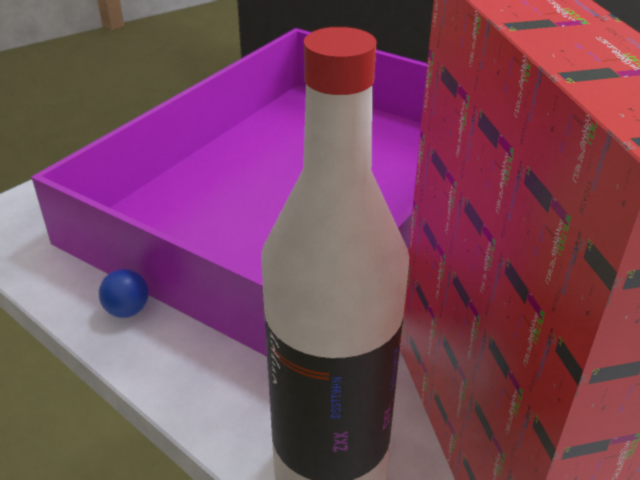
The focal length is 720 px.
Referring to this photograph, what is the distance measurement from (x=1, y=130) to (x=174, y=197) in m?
1.75

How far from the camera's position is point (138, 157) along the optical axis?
0.72m

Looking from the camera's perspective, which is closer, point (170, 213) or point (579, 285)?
point (579, 285)

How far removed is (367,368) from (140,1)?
2845mm

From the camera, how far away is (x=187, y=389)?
21.15 inches

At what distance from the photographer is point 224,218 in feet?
2.29

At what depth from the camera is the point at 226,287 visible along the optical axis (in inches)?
21.41

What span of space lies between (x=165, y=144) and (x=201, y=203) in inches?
3.23

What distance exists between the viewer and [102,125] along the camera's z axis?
7.406 feet

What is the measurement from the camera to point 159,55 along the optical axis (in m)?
2.67

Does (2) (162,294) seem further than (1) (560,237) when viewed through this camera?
Yes

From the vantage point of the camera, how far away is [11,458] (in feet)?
4.28

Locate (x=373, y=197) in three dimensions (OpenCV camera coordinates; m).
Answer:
(0.025, -0.020, 0.336)

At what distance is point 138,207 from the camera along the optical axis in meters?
0.71

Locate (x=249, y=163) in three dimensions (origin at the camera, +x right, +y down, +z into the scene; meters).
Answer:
(-0.076, -0.083, 0.778)

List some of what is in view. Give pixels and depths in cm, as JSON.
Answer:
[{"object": "bottle", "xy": [334, 281], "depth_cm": 33.7}]

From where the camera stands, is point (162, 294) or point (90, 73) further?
point (90, 73)

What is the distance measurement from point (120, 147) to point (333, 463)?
40.7 centimetres
